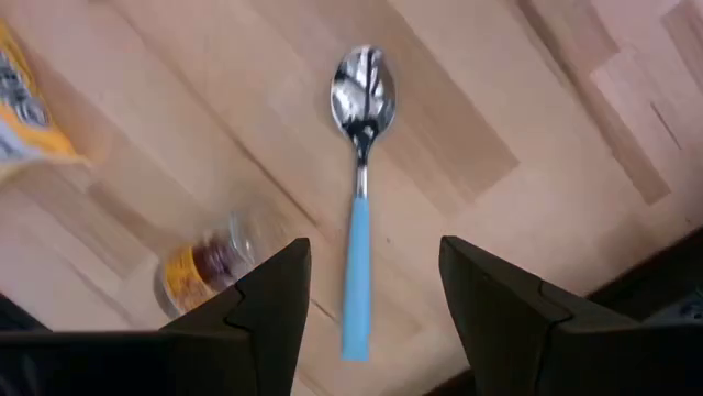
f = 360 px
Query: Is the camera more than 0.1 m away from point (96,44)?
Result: yes
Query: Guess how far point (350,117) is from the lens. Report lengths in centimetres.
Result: approx. 16.5 cm
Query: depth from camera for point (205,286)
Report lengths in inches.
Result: approx. 6.4 in
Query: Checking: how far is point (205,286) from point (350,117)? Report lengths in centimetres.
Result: approx. 10.1 cm
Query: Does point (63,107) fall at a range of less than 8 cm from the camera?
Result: no
